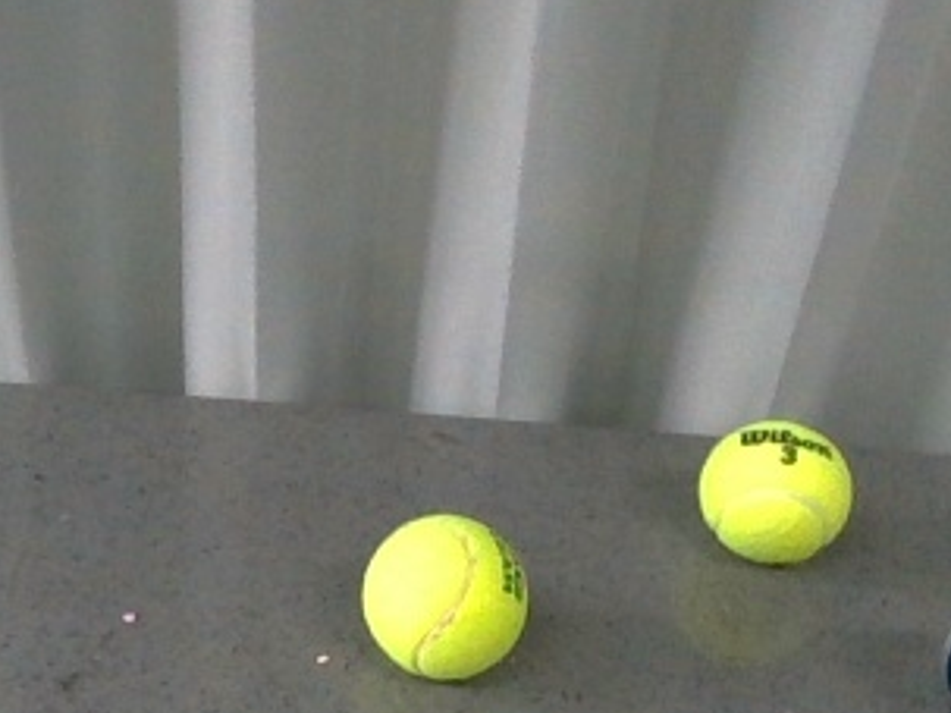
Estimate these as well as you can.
Would cropping away the left half of this picture keep the yellow ball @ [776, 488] in view?
A: no
B: yes
Answer: B
If you guide a person facing the camera toward the yellow ball by clock directions, with 12 straight ahead, is it closer to 9 o'clock or 3 o'clock?
A: 9 o'clock
B: 3 o'clock
Answer: A
